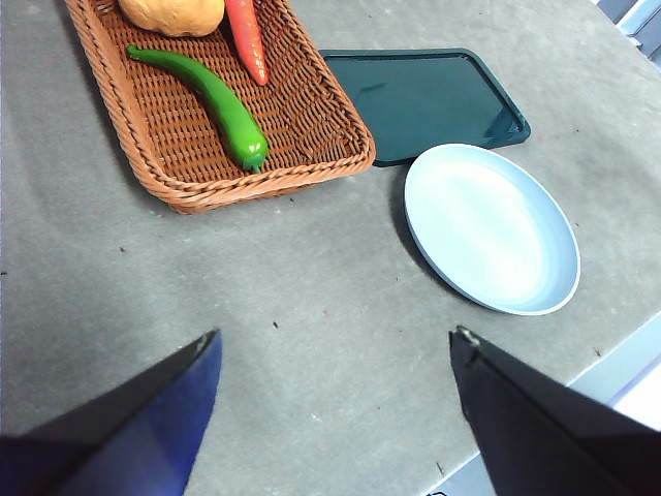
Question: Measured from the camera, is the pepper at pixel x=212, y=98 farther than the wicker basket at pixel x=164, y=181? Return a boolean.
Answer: true

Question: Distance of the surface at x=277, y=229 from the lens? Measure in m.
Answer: 0.394 metres

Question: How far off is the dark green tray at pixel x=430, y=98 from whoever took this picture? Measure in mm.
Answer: 564 millimetres

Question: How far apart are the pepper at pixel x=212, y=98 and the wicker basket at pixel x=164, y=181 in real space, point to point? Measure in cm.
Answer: 12.2 centimetres

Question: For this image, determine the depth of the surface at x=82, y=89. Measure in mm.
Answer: 396 millimetres

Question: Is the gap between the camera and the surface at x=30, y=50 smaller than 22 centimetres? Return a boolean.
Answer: false

